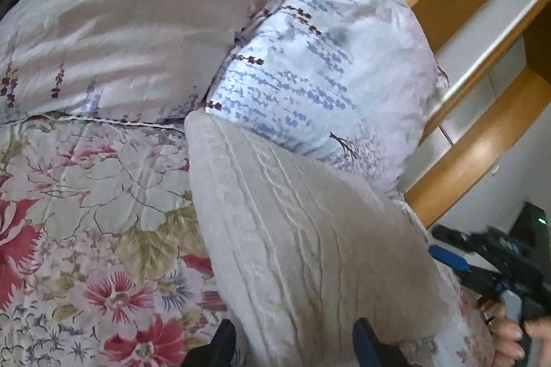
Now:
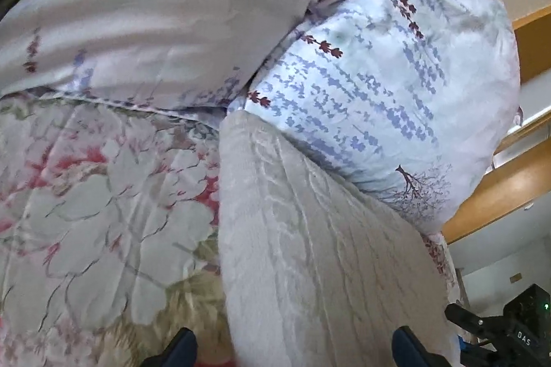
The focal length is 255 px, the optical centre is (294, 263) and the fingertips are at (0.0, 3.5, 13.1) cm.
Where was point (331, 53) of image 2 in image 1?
[256, 63]
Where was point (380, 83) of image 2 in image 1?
[296, 75]
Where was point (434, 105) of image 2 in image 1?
[345, 80]
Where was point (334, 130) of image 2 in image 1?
[270, 114]
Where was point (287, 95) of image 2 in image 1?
[232, 98]
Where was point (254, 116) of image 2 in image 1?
[210, 115]
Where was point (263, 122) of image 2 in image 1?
[219, 119]
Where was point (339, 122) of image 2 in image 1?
[272, 108]
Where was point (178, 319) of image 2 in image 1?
[174, 229]
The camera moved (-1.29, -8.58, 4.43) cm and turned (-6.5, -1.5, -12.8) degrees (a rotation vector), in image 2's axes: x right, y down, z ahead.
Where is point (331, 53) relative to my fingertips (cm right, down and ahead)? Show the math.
Match in image 1: (256, 63)
Lens distortion: too large to triangulate
Depth ≈ 14.2 cm
Right of the camera ≈ 2.8 cm
Down from the camera ≈ -15.9 cm
From the fingertips = (right, down, depth) − fingertips = (2.8, -15.9, 14.2) − (0.0, 3.5, 13.1) = (2.8, -19.4, 1.1) cm
If I closed now, would that point be between the fingertips? no
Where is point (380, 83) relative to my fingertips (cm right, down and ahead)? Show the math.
Match in image 1: (296, 75)
Lens distortion: too large to triangulate
Depth ≈ 16.4 cm
Right of the camera ≈ 7.2 cm
Down from the camera ≈ -14.9 cm
From the fingertips = (right, down, depth) − fingertips = (7.2, -14.9, 16.4) − (0.0, 3.5, 13.1) = (7.2, -18.4, 3.3) cm
If I closed now, would that point be between the fingertips? no
